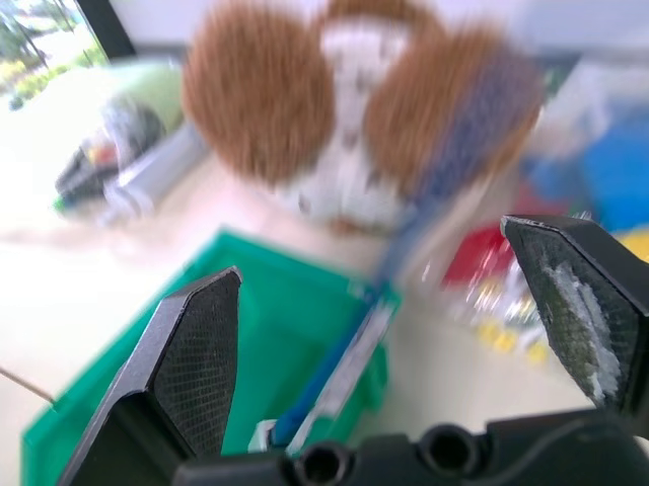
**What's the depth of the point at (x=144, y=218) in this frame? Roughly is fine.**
16in

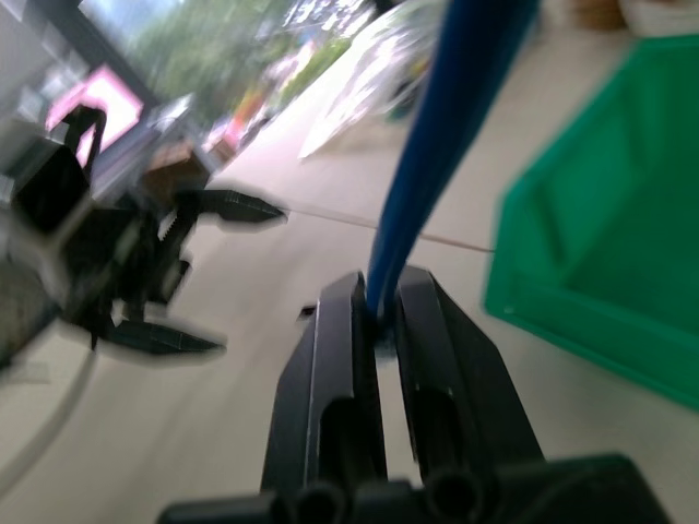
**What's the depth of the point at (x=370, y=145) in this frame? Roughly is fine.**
21in

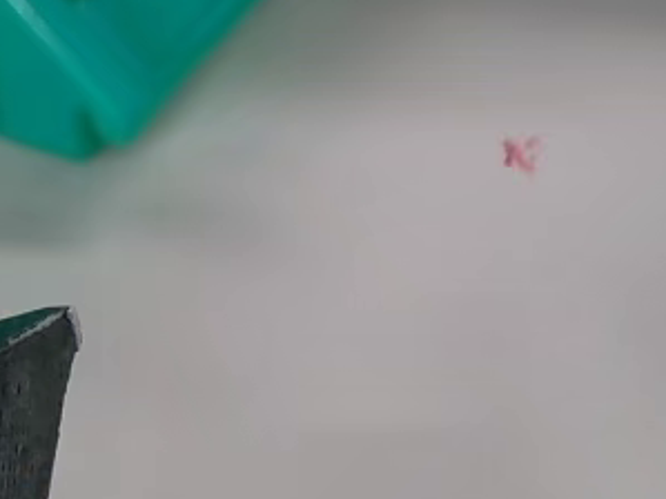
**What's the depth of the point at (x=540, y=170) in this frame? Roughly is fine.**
8in

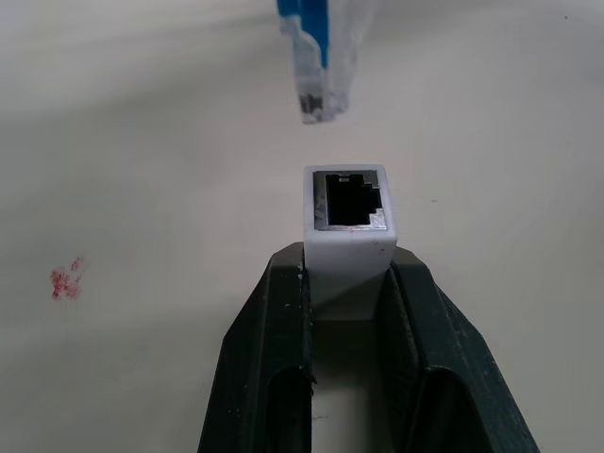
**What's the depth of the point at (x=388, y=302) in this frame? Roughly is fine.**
3in

